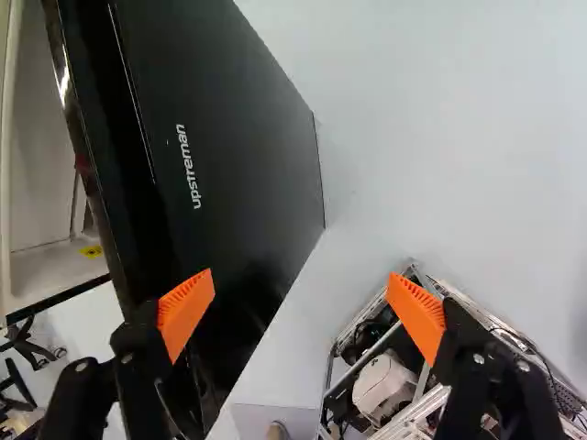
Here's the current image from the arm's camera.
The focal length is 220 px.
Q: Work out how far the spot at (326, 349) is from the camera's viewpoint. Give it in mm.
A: I'd estimate 1057 mm.
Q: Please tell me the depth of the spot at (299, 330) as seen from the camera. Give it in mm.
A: Its depth is about 1074 mm.
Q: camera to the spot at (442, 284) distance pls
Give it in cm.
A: The camera is 84.1 cm from the spot at (442, 284).
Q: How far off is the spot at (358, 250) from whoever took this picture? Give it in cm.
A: 91.7 cm.
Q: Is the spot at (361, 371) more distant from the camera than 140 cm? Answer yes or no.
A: no
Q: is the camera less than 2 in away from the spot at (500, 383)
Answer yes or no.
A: no
